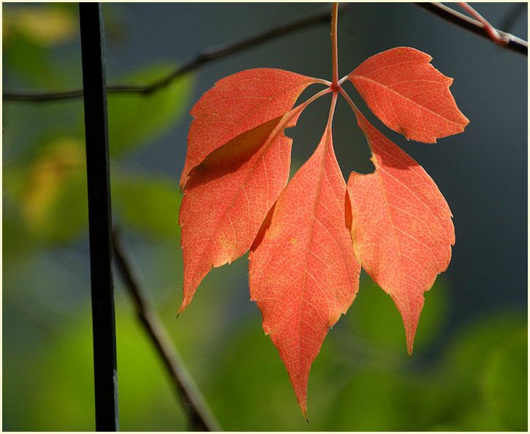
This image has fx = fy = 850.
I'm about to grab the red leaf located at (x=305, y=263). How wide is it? around 29 mm
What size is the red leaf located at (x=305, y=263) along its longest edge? around 85 mm
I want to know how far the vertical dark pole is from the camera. around 202 mm
